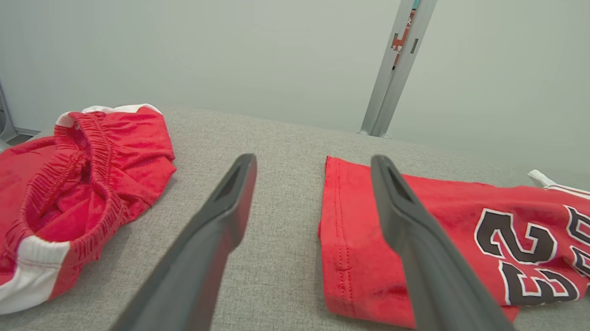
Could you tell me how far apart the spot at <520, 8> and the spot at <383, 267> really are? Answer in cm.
approx. 74.2 centimetres
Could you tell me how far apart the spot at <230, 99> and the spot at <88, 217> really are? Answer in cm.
approx. 56.3 centimetres
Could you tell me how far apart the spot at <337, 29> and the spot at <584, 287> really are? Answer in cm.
approx. 59.8 centimetres
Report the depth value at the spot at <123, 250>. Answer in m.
approx. 0.219 metres
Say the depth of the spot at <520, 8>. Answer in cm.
approx. 60.0 centimetres
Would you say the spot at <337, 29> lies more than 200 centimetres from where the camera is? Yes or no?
no
